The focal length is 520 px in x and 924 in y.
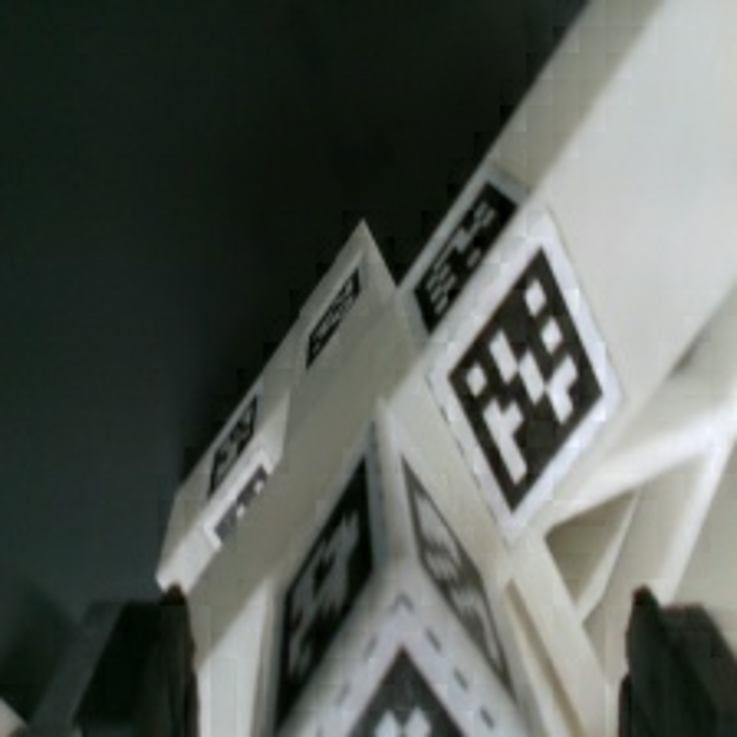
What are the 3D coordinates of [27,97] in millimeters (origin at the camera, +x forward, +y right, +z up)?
(168, -112, 48)

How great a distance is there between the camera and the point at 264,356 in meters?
0.188

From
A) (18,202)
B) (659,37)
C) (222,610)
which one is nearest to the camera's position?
(659,37)

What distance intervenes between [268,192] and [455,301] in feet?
0.361

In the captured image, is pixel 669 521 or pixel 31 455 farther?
pixel 31 455

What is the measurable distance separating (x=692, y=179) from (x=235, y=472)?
0.401 ft

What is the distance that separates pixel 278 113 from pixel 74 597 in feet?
0.427

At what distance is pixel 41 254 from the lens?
0.580 feet

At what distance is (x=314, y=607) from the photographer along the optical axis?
67 millimetres

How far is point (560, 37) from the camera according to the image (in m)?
0.177

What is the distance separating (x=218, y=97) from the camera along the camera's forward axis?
0.564 feet

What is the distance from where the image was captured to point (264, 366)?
0.616ft

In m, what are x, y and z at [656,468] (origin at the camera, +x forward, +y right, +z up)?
(0.101, 0.055, -0.012)

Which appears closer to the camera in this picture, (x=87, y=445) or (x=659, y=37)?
(x=659, y=37)

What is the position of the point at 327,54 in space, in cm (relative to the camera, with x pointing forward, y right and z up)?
(17.2, -1.5, 5.7)

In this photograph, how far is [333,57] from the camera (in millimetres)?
172

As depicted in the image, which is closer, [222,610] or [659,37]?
[659,37]

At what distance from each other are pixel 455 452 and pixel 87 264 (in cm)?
14.8

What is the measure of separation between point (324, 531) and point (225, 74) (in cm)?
13.0

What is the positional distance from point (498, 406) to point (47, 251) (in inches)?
6.40

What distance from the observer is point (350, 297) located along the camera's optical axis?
5.65 inches

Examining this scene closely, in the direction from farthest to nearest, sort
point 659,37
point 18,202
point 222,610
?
point 18,202 > point 222,610 > point 659,37

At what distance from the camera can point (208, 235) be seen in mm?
179
